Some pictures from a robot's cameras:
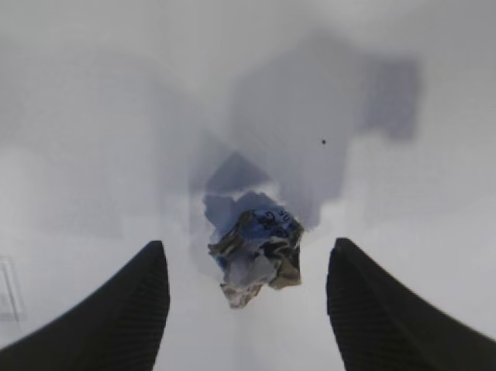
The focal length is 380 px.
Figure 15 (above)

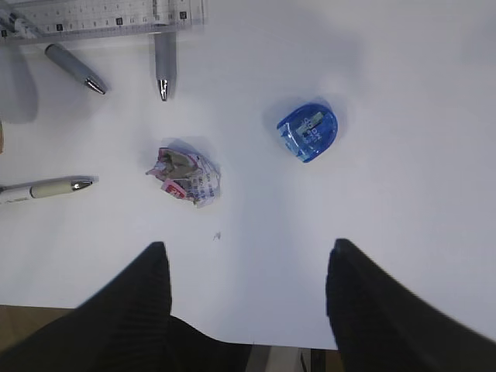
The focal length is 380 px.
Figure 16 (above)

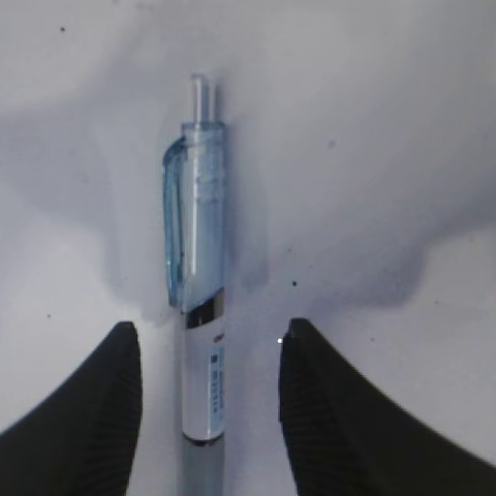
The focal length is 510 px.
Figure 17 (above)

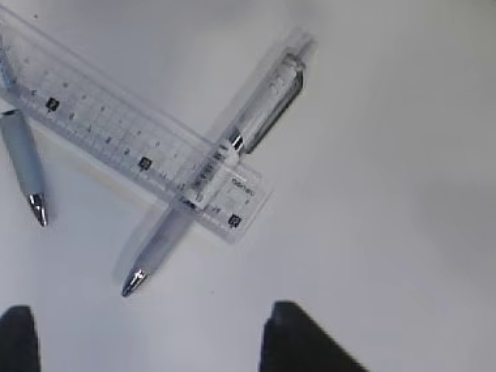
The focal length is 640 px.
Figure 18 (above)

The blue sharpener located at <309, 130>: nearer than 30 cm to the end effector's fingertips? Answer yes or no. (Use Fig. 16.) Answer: yes
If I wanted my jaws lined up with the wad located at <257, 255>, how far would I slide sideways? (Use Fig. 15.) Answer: right by 0.4 cm
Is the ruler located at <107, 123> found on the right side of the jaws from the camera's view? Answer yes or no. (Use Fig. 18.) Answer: no
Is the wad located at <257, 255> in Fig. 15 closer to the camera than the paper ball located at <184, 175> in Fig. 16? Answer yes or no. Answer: yes
